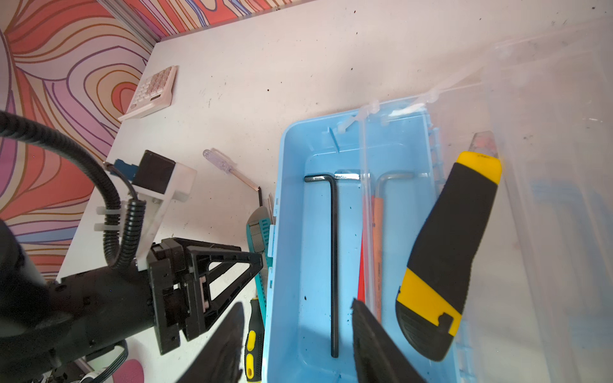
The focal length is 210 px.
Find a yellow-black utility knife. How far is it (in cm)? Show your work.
Location: (431, 299)
Edges: (417, 350), (472, 151)
Size in the image = sqrt((472 - 417)**2 + (350 - 151)**2) = 206 px
True size ~ 14.3 cm
Depth = focal length * true size / size in the image = 210 * 14.3 / 206 = 14.6 cm
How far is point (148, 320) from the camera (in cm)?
17.2
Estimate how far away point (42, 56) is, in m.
0.484
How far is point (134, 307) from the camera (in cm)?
16.5
